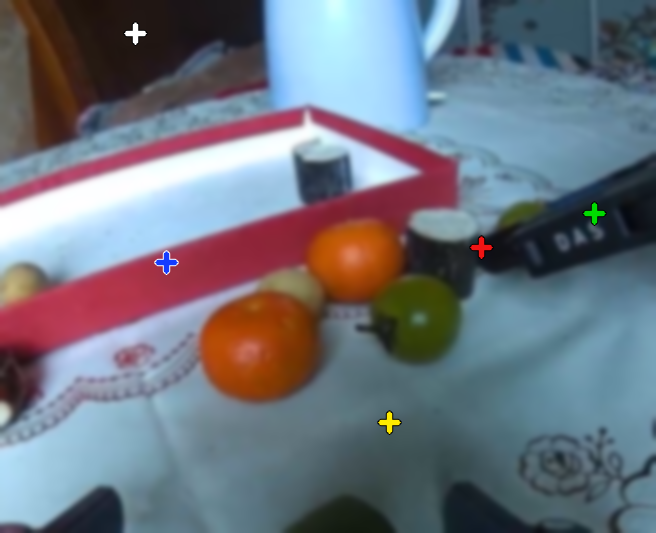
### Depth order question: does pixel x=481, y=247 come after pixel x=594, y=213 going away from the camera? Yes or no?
Yes.

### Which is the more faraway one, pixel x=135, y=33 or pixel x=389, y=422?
Pixel x=135, y=33.

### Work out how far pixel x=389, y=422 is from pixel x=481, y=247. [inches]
3.9 inches.

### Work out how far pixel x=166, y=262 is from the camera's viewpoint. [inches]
10.1 inches.

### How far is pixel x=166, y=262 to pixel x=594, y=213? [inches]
7.1 inches.

